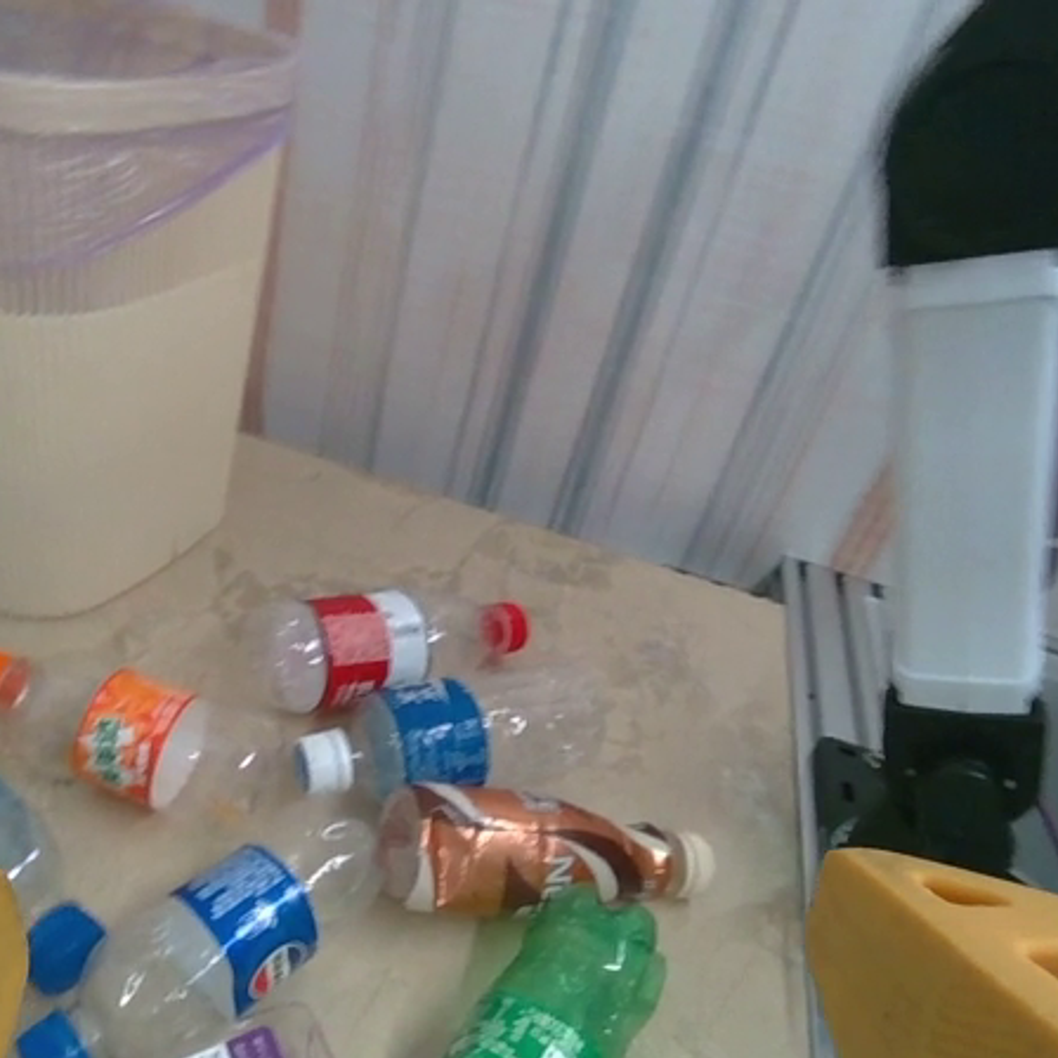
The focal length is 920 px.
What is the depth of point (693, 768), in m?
0.542
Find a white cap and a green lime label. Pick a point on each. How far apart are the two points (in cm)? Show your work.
White cap: at (322, 756), depth: about 44.4 cm
Green lime label: at (516, 1033), depth: about 33.5 cm
Difference across the image: about 11.2 cm
Depth difference = 44.4 - 33.5 = 10.9 cm
Total distance = sqrt(difference across the image^2 + depth difference^2) = sqrt(11.2^2 + 10.9^2) = 15.6 cm
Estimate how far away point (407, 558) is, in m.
0.658
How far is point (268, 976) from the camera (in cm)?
36.9
